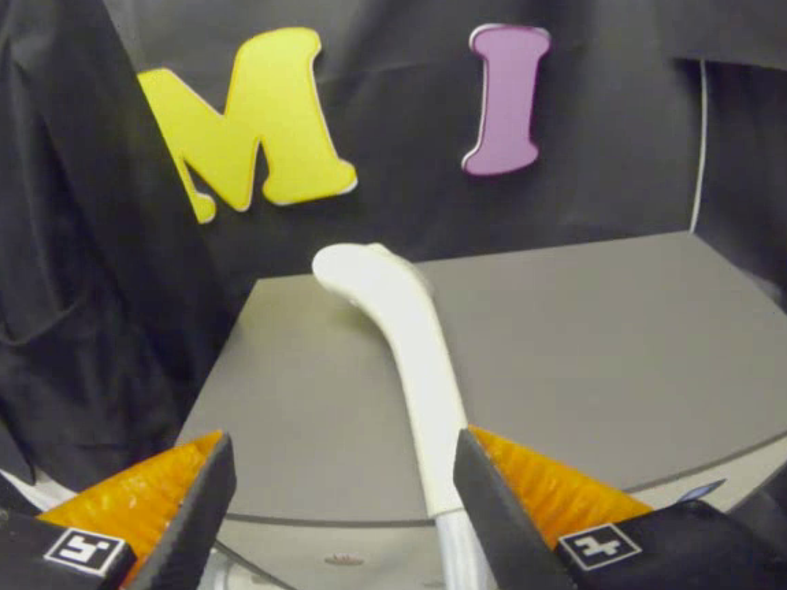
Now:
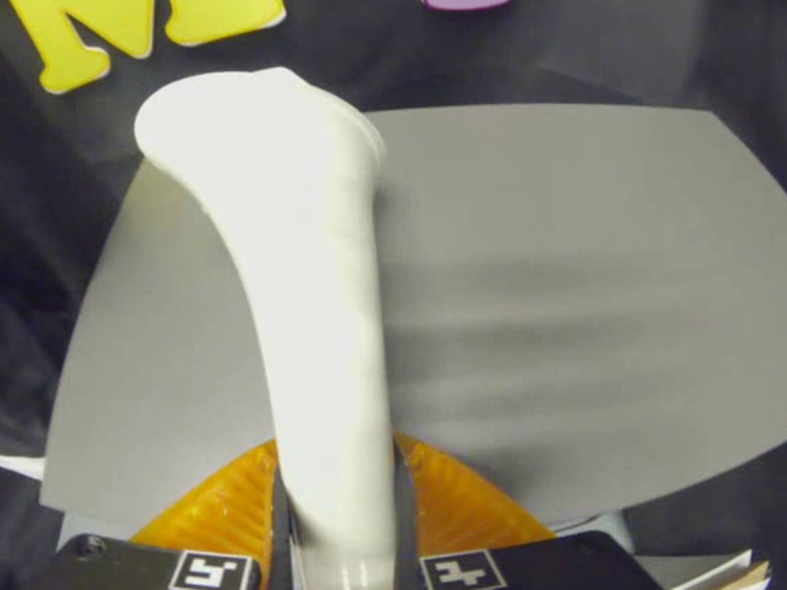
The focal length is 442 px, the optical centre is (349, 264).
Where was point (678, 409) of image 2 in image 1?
[637, 424]
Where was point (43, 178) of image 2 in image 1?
[197, 286]
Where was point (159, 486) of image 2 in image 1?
[271, 489]
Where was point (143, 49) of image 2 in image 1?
[243, 204]
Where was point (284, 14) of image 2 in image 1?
[356, 182]
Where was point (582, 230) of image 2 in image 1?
[568, 326]
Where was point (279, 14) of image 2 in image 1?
[353, 182]
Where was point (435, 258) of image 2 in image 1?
[470, 349]
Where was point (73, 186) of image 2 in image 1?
[214, 297]
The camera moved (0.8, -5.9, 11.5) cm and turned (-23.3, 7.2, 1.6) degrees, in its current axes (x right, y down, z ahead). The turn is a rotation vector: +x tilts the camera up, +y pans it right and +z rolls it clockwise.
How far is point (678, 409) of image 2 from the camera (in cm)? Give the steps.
Same point in image 1: (637, 424)
Lens distortion: too large to triangulate
Depth ≈ 13.6 cm
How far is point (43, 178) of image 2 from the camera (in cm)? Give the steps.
Same point in image 1: (197, 286)
Lens distortion: too large to triangulate
Depth ≈ 21.5 cm
